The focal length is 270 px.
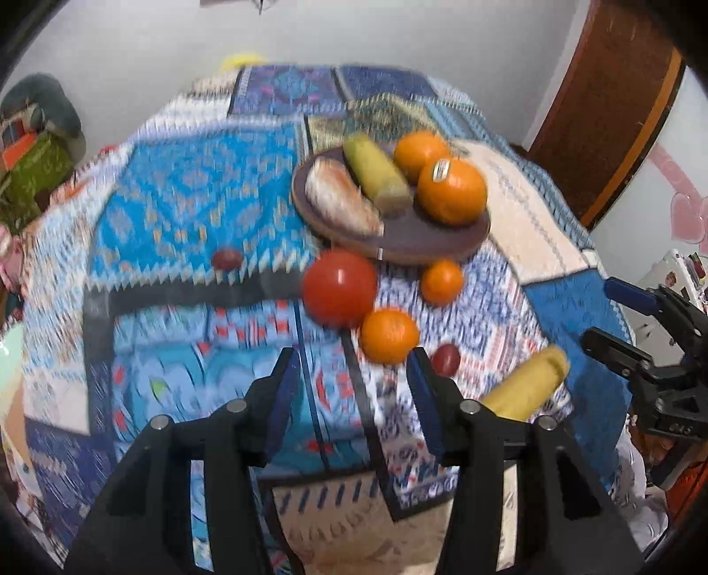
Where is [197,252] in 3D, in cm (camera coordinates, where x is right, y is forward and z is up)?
(-13.0, 19.6, 2.7)

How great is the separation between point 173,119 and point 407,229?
1.286ft

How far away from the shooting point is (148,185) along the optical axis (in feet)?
0.655

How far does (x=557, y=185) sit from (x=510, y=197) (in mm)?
1885

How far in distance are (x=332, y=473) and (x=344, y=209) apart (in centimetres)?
17.9

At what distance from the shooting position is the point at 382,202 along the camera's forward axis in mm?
224

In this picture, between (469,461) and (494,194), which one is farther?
(494,194)

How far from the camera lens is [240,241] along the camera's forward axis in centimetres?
20.7

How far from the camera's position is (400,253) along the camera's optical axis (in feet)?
0.654

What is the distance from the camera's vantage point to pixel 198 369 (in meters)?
0.141

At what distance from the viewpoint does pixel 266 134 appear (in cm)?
32.0

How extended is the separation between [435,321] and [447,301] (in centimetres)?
1.7

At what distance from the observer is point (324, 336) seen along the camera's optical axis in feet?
0.574

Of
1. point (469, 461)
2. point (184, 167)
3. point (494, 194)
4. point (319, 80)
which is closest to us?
point (469, 461)

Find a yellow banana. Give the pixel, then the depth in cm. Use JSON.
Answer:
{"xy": [526, 387], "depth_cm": 13.8}

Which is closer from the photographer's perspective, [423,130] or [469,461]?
[469,461]

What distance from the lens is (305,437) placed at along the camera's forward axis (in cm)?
13.7

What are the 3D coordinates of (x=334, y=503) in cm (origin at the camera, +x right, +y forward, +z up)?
(-1.1, 11.0, -11.6)
